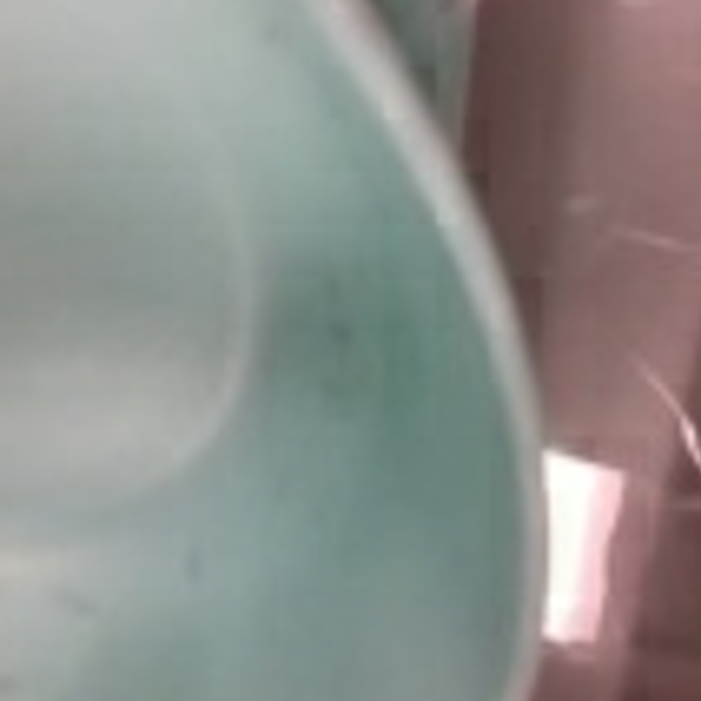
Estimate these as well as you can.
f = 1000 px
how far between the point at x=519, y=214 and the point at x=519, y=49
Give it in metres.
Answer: 0.027 metres
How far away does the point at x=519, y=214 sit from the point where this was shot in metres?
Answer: 0.177 metres
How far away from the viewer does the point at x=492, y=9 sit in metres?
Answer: 0.168 metres
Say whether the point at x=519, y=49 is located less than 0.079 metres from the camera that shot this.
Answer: no
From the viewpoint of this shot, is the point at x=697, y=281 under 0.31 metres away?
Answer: yes
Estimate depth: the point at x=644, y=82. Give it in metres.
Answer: 0.167 metres
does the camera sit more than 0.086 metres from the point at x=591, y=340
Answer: yes
